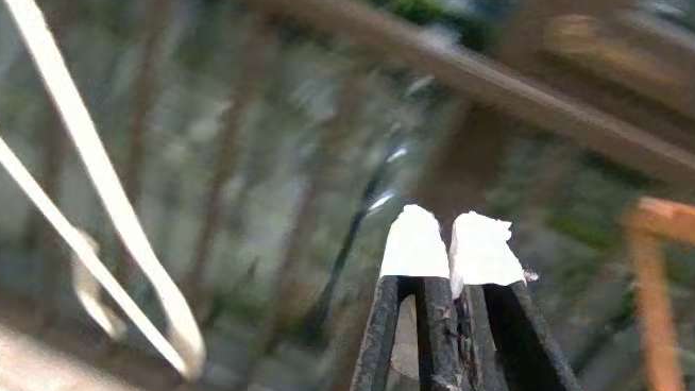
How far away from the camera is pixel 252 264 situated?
3.401 feet

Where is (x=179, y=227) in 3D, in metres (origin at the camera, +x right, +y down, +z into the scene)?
(-0.252, 0.051, 1.048)

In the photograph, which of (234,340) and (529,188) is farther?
(234,340)

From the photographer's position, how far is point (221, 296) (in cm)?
110.0

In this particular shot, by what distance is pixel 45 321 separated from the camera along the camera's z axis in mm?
1242

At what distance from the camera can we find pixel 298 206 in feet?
3.111

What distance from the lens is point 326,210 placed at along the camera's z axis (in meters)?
0.936

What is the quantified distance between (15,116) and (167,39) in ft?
1.035

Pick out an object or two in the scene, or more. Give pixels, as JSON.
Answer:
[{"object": "hanger", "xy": [171, 343]}]

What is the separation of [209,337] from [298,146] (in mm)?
439

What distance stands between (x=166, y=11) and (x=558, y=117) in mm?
476

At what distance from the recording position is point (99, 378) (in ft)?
3.882

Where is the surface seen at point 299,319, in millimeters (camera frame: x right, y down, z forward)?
(-75, 196, 1070)

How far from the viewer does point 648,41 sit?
68.5cm

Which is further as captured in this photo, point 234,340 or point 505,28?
point 234,340

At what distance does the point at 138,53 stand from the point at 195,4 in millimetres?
116

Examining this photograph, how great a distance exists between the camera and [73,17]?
90.7 centimetres
